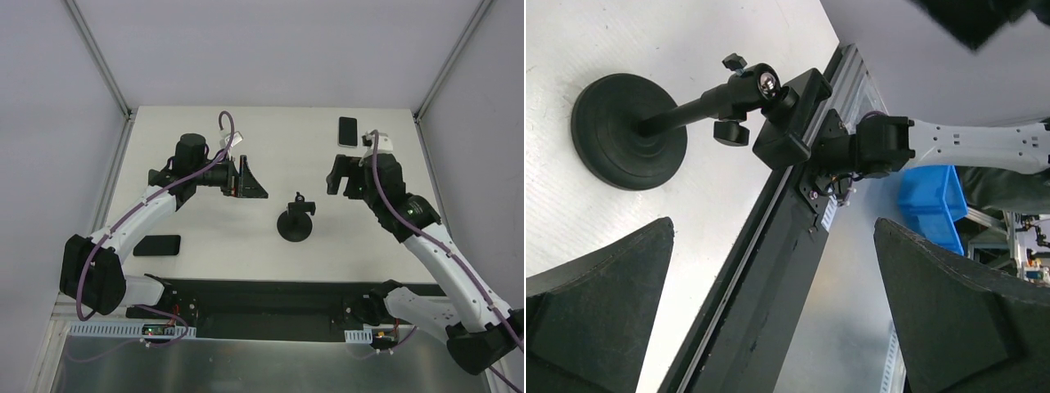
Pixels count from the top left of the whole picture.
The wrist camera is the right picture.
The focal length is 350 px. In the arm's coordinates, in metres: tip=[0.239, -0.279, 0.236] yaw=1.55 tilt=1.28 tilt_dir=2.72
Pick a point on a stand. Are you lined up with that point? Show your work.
Stand: at (633, 130)
Going straight down, the gripper lands at: (561, 238)
Gap right in the image ~ 0.042 m
Gap up in the image ~ 0.100 m
Image right, in the arm's axes = (cos(yaw), sin(yaw)) = (cos(1.55), sin(1.55)) = (0.021, 1.000)
Image up, in the arm's axes = (-sin(yaw), cos(yaw)) = (-1.000, 0.021)
Move = gap right * image right + gap up * image up = 0.042 * (0.021, 1.000) + 0.100 * (-1.000, 0.021) = (-0.099, 0.044) m
Goal = tip + move = (0.239, -0.279) + (-0.099, 0.044) = (0.140, -0.235) m
Length of the move = sqrt((-0.099)**2 + 0.044**2) = 0.108 m
Lined up (within 0.02 m)? 0.108 >= 0.02, so no
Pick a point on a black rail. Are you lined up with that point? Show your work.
Black rail: at (758, 304)
Going straight down, the gripper lands at: (561, 238)
Gap right in the image ~ 0.236 m
Gap up in the image ~ -0.073 m
Image right, in the arm's axes = (cos(yaw), sin(yaw)) = (cos(1.55), sin(1.55)) = (0.021, 1.000)
Image up, in the arm's axes = (-sin(yaw), cos(yaw)) = (-1.000, 0.021)
Move = gap right * image right + gap up * image up = 0.236 * (0.021, 1.000) + (-0.073) * (-1.000, 0.021) = (0.078, 0.234) m
Goal = tip + move = (0.239, -0.279) + (0.078, 0.234) = (0.317, -0.045) m
Length of the move = sqrt(0.078**2 + 0.234**2) = 0.247 m
Lined up (within 0.02 m)? 0.247 >= 0.02, so no
